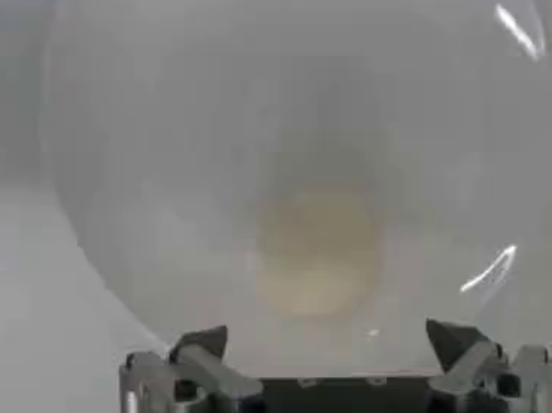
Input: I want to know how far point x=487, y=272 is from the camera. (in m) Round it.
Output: approx. 0.33 metres
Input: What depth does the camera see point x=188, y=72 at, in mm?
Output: approx. 279 millimetres
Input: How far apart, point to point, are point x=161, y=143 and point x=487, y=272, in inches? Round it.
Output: approx. 9 inches
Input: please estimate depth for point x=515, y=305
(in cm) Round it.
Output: approx. 34 centimetres
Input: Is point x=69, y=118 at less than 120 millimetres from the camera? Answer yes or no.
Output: no
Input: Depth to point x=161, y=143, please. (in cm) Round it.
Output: approx. 28 centimetres
